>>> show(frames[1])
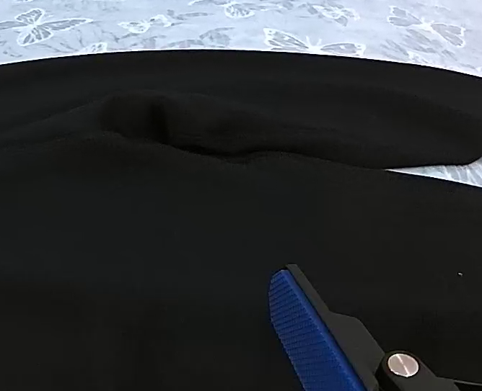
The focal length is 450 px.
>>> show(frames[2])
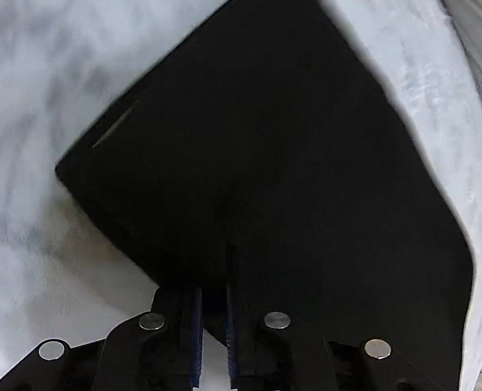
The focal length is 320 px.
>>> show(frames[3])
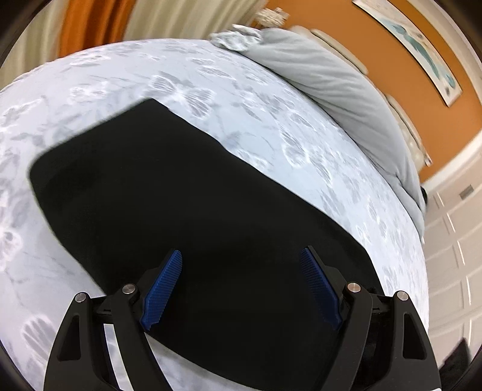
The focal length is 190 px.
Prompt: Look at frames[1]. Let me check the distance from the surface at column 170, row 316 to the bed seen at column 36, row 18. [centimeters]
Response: 53.5 centimeters

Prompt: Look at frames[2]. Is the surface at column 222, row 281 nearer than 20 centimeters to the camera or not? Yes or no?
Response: Yes

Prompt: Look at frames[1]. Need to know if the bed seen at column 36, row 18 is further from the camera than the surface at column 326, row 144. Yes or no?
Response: Yes

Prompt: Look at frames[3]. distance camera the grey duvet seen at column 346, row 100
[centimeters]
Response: 60.1 centimeters

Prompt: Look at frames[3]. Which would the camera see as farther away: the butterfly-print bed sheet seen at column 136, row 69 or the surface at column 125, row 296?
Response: The butterfly-print bed sheet seen at column 136, row 69

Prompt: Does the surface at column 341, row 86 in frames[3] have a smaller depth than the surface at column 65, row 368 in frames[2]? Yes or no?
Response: No

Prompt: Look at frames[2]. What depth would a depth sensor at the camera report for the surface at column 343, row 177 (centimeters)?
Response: 18.5 centimeters

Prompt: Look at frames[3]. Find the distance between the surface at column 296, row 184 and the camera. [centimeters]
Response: 27.6 centimeters

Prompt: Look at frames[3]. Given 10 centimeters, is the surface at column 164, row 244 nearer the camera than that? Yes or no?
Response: No

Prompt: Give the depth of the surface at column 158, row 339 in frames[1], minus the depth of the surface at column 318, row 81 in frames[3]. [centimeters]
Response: -38.5 centimeters

